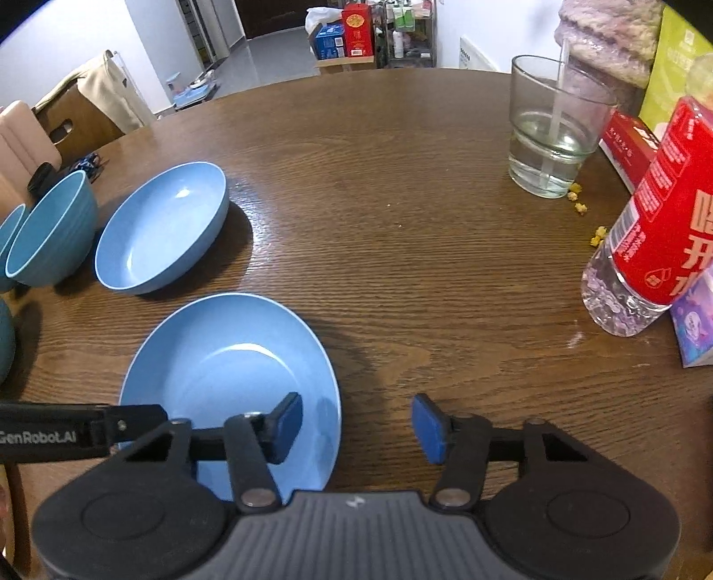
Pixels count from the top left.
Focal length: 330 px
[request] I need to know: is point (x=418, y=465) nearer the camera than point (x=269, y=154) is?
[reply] Yes.
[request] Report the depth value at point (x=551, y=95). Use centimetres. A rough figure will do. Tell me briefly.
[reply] Close to 15 cm.
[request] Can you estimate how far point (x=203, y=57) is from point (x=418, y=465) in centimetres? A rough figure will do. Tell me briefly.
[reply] 395 cm or so.
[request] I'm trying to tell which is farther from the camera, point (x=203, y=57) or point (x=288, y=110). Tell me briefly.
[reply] It's point (x=203, y=57).
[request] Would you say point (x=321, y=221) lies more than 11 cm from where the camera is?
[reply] Yes.
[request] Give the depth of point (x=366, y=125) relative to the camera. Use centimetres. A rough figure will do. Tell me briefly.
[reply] I'd say 30 cm.
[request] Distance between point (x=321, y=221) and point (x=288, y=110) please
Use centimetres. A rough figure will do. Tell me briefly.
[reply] roughly 21 cm
